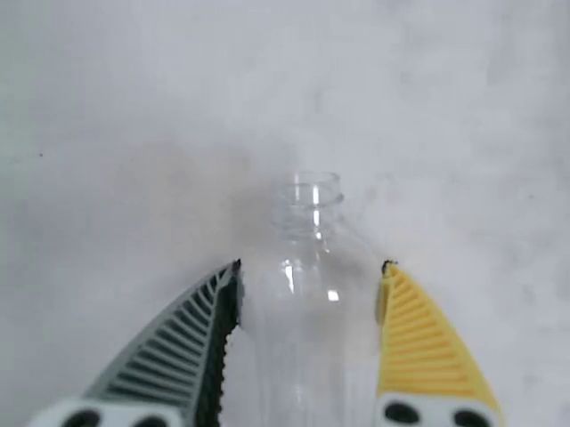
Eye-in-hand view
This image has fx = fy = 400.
What depth does the camera see pixel (520, 345) at in m? Roughly is fine. Tell me briefly. Answer: In camera coordinates, pixel (520, 345) has a depth of 0.14 m.
Estimate the distance between the camera and pixel (286, 345). Answer in m. Roughly is fine. Tell me briefly. Answer: The depth at pixel (286, 345) is 0.14 m.
In three-dimensional space, how far apart are pixel (520, 345) and pixel (193, 303) in m? Roughly is fine. Tell me briefly. Answer: As the crow flies, pixel (520, 345) to pixel (193, 303) is 0.11 m.
